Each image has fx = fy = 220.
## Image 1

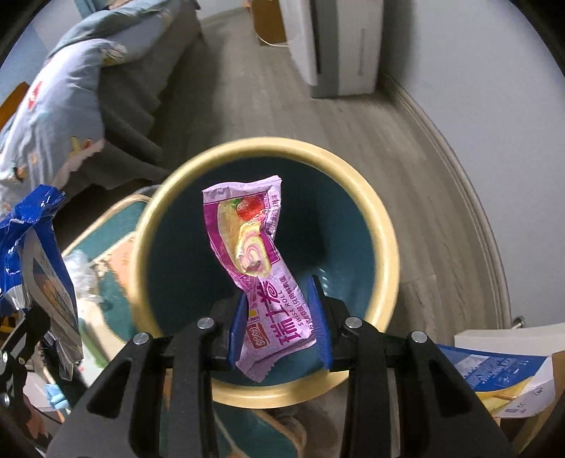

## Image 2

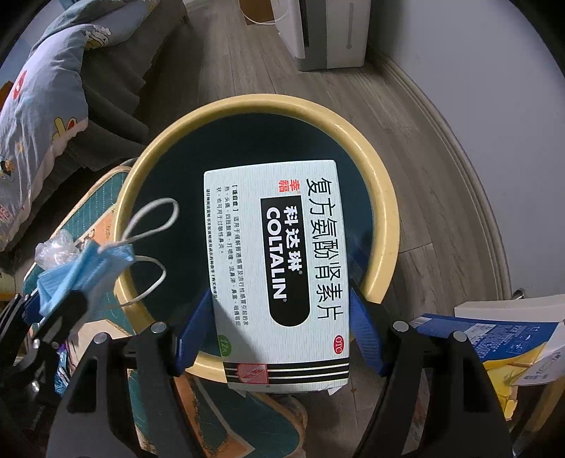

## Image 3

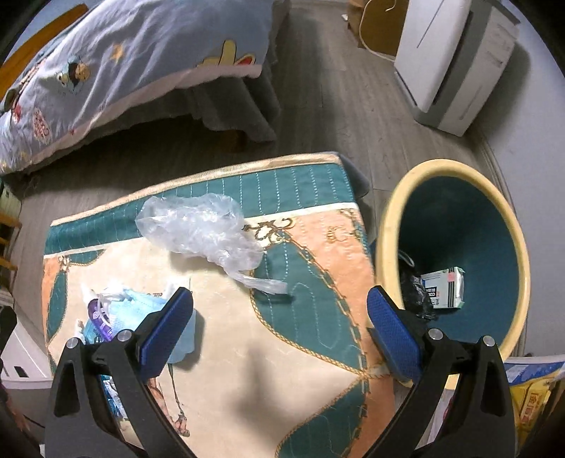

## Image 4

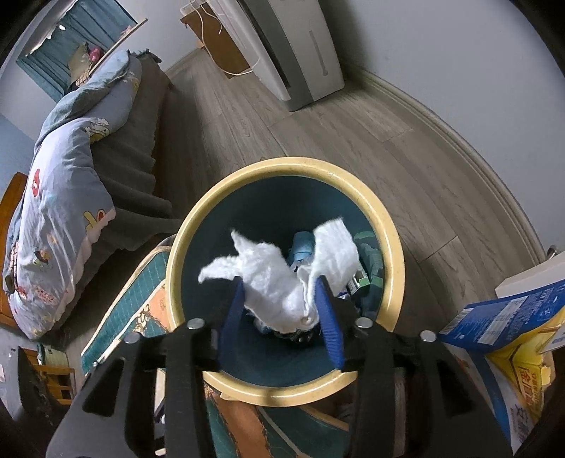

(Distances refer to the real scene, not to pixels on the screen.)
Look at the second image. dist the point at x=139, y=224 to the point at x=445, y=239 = 54.3 centimetres.
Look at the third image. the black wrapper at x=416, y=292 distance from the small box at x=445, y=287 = 6.5 centimetres.
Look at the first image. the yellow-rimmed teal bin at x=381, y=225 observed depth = 16.7 centimetres.
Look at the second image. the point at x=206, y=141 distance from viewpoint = 22.1 centimetres.
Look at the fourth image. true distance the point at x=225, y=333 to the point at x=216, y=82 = 140.0 centimetres.
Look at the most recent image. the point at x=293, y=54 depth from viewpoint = 48.0 centimetres.
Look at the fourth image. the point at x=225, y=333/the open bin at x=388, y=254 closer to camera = The point at x=225, y=333.
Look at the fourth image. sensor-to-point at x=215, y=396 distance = 19.0 centimetres.
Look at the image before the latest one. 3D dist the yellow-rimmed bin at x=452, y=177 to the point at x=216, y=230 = 27.4 centimetres.
